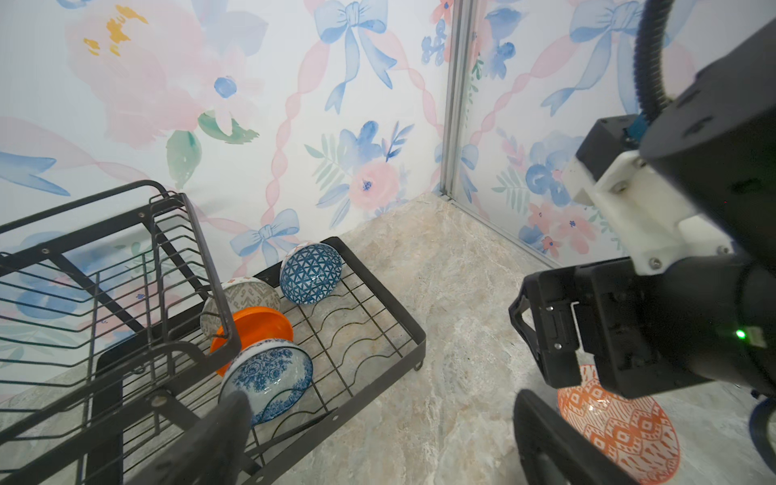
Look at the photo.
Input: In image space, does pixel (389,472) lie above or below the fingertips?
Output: In the photo, pixel (389,472) is below the fingertips.
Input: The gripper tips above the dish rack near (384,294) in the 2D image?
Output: No.
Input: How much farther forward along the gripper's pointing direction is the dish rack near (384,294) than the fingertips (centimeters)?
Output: Around 32.2 centimeters to go.
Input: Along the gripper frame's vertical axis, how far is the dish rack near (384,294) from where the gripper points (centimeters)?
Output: It's 18.5 centimeters down in the gripper's frame.
